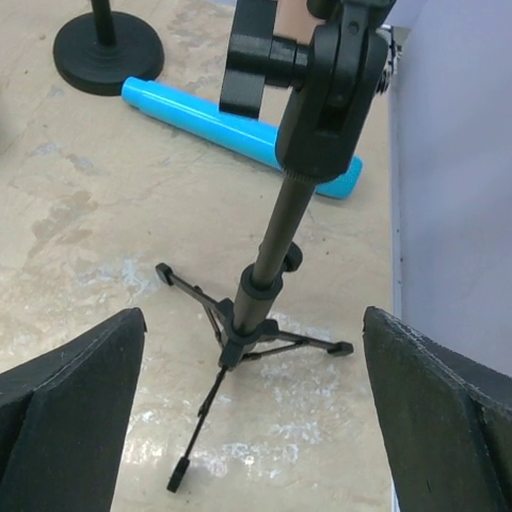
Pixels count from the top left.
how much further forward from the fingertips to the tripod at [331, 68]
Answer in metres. Ignoring sideways offset, the tripod at [331, 68] is ahead of the fingertips along the approach axis by 0.015 m.
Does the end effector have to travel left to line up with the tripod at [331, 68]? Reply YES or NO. NO
